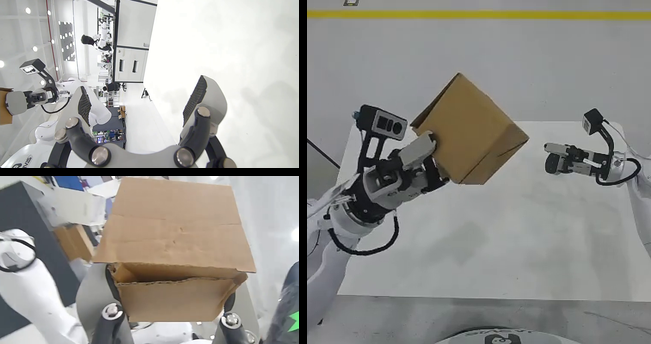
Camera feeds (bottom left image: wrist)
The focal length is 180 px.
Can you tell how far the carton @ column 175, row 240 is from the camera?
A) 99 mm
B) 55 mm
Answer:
A
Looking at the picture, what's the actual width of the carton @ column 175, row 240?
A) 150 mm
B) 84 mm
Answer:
B
